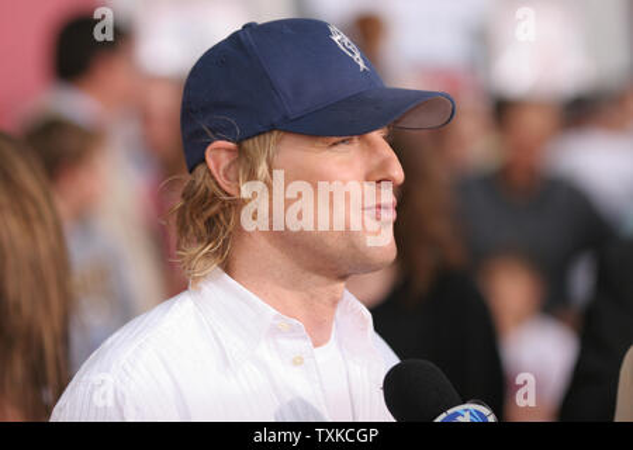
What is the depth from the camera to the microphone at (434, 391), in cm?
319.9
